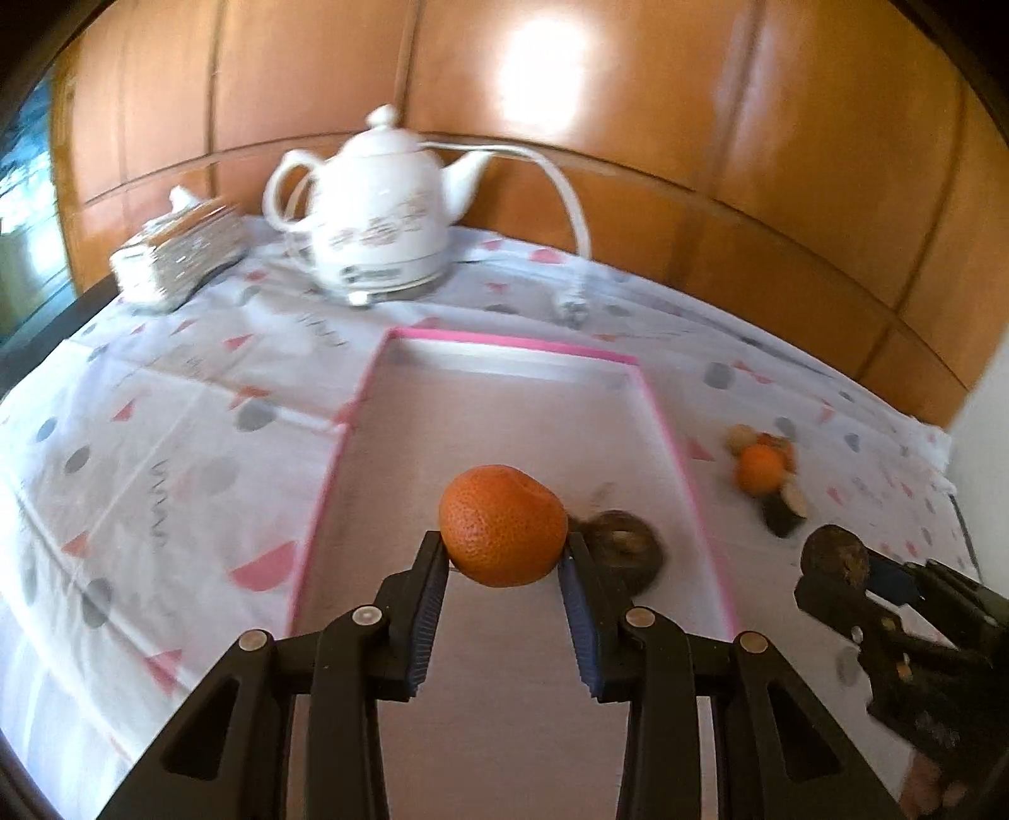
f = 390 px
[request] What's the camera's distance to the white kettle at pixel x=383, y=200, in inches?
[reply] 11.0 in.
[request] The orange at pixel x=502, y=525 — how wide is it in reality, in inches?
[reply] Something like 1.4 in.
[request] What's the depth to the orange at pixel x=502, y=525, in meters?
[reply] Maybe 0.101 m.
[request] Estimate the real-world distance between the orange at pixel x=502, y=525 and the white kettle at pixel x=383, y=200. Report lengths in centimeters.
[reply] Straight line: 30.9 cm.
